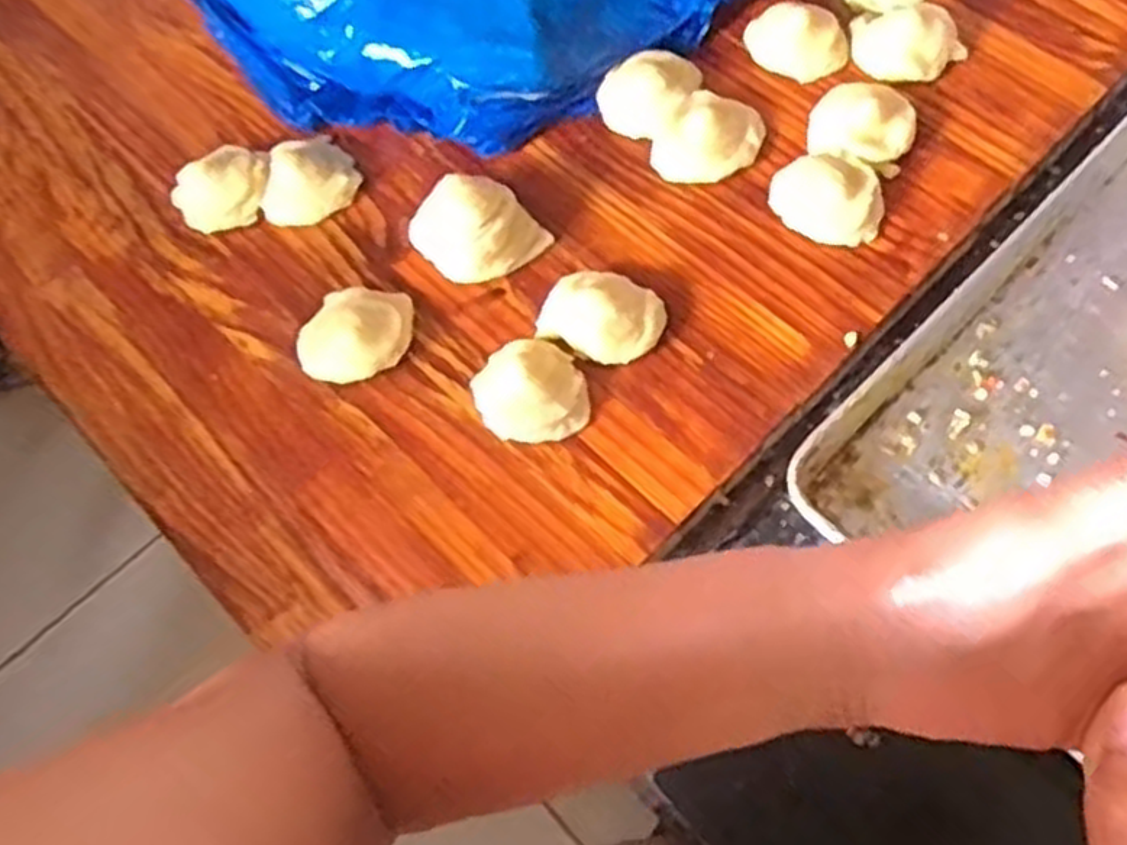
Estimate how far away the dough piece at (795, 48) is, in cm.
85.2
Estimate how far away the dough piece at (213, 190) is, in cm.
83.5
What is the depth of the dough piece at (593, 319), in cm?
75.4
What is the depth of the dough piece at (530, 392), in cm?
73.4
